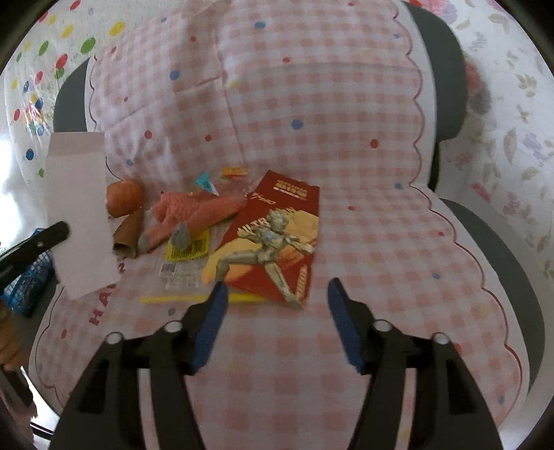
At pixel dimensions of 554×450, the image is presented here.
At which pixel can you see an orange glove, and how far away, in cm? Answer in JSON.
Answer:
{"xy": [193, 211], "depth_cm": 21.4}

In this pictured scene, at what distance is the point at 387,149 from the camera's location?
27.1 cm

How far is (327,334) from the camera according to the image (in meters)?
0.14

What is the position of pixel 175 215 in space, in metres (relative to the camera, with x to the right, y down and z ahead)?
(-0.111, -0.021, 0.217)

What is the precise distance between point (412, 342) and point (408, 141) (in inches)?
11.75

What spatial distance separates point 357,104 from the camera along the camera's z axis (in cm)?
23.6

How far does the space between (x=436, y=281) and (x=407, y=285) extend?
3.6 cm

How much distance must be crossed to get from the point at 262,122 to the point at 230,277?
0.21 metres

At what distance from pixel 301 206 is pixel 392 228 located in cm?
11.4

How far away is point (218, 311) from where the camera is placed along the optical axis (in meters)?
0.10

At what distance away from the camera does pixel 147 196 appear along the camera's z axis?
342 mm

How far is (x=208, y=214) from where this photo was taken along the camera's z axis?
0.21 m

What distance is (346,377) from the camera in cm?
11.6

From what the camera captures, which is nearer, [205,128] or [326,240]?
[326,240]

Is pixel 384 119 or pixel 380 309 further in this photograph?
pixel 384 119

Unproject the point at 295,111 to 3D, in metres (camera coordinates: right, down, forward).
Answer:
(0.026, -0.162, 0.250)

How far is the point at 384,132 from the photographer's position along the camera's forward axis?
255 mm

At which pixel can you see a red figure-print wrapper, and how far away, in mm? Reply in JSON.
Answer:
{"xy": [273, 239], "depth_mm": 198}

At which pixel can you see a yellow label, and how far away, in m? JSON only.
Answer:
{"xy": [189, 251], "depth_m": 0.194}

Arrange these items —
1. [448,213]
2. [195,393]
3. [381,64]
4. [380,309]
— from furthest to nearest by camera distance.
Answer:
[448,213]
[381,64]
[380,309]
[195,393]

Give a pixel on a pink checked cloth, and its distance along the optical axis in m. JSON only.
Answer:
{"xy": [329, 156], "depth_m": 0.290}
